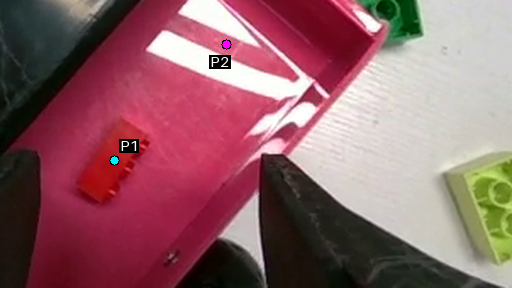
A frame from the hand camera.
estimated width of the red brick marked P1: 1.2 centimetres
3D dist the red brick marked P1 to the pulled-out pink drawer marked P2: 4.8 centimetres
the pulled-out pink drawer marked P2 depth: 20.2 centimetres
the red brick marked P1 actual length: 2.4 centimetres
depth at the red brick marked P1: 19.1 centimetres
